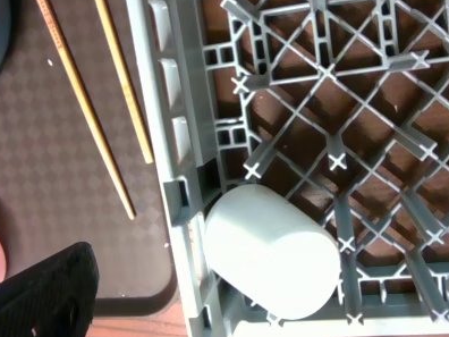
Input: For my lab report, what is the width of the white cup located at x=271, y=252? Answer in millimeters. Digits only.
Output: 64
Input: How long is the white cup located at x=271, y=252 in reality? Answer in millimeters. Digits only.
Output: 100
